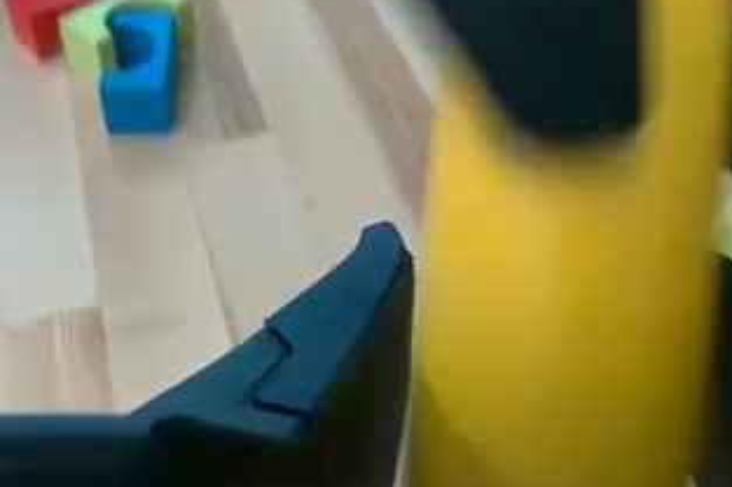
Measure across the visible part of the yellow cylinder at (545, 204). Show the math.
Actual size: about 2.9 cm
Edge pixels: (430, 193), (712, 220)
Size in the image = sqrt((712 - 430)^2 + (220 - 193)^2) = 283 px
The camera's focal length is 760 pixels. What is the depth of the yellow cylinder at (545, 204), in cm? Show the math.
Distance from the camera = focal length * actual size / size in the image = 760 * 2.9 / 283 = 7.8 cm
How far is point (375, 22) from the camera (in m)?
0.463
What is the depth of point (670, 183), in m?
0.072
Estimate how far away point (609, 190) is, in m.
0.071
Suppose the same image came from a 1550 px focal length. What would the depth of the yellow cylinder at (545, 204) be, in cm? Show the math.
Distance from the camera = focal length * actual size / size in the image = 1550 * 2.9 / 283 = 15.9 cm
